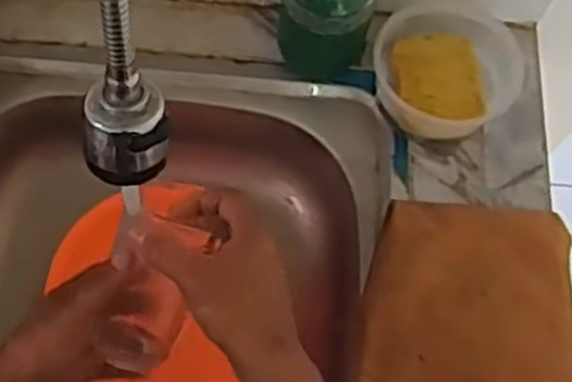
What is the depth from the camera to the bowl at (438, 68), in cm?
66.6
